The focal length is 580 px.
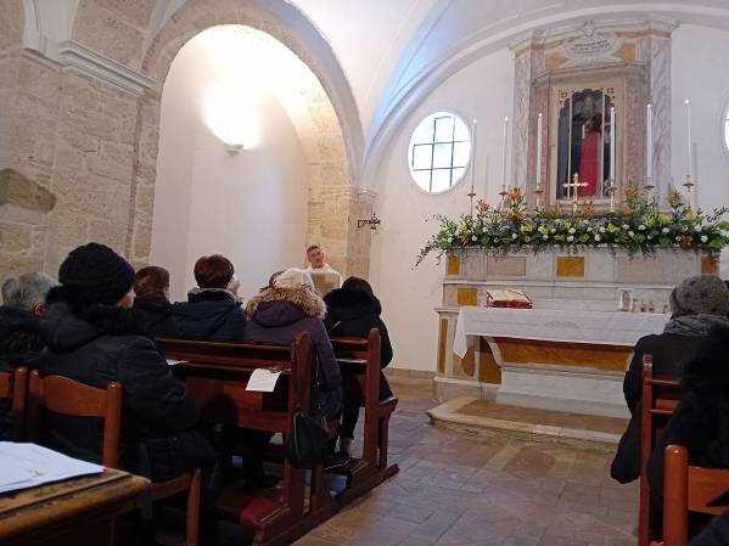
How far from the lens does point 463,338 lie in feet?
22.0

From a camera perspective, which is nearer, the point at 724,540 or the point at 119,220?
the point at 724,540

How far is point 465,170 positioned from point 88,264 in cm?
912

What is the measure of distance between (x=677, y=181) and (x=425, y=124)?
456cm

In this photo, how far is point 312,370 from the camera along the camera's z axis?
3256 millimetres

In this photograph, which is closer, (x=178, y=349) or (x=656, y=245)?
(x=178, y=349)

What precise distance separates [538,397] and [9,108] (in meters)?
6.12

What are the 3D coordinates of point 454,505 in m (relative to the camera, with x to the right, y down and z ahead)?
(0.58, 1.51, 3.77)

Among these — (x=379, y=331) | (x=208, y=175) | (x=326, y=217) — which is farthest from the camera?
(x=326, y=217)

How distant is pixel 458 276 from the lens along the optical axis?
781cm

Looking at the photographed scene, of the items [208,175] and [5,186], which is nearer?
[5,186]

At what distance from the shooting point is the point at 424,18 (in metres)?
9.72

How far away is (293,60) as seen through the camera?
9114 millimetres

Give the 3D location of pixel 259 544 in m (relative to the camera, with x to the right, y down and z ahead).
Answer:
(-0.52, 1.34, 2.88)

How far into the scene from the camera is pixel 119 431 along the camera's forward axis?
2.15 metres

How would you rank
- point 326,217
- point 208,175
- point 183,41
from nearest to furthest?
1. point 183,41
2. point 208,175
3. point 326,217

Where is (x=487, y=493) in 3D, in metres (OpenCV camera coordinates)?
(0.85, 1.53, 4.04)

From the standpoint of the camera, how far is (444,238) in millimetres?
7804

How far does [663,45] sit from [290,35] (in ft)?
19.5

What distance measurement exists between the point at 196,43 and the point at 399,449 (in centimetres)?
624

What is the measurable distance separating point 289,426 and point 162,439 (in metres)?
0.72

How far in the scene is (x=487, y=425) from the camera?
5.71 metres

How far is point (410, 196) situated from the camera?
437 inches
